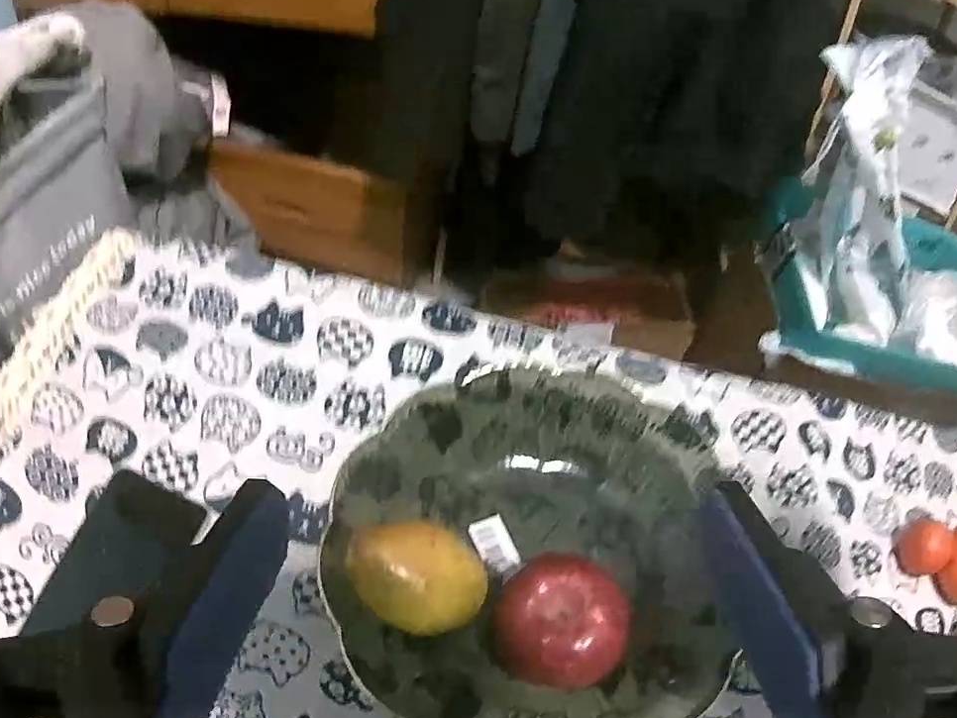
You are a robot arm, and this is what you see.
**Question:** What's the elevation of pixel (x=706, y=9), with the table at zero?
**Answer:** Approx. 18.9 centimetres

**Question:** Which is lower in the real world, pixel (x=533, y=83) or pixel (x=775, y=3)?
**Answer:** Pixel (x=533, y=83)

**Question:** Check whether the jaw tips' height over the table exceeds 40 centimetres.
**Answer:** No

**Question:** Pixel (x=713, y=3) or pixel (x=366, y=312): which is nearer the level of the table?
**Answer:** Pixel (x=366, y=312)

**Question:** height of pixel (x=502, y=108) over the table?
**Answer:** Approx. 2.8 centimetres

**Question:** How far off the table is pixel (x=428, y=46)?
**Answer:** Approx. 7.5 centimetres

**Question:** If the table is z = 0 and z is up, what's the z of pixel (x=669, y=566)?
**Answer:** Approx. 0.0 centimetres

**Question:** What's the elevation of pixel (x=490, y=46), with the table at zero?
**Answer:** Approx. 9.0 centimetres

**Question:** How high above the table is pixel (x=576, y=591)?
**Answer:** Approx. 4.9 centimetres

